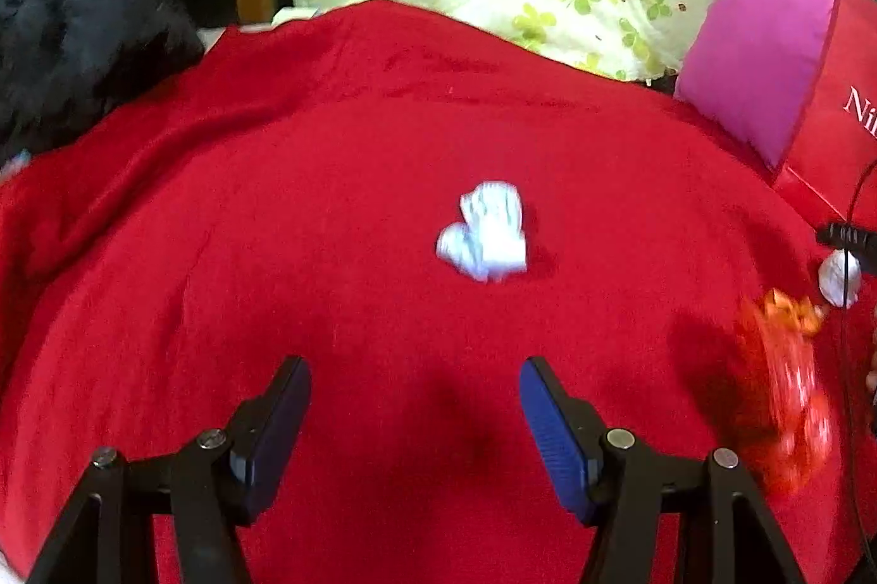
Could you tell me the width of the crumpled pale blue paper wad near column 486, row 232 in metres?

0.056 m

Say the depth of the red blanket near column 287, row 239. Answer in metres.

0.263 m

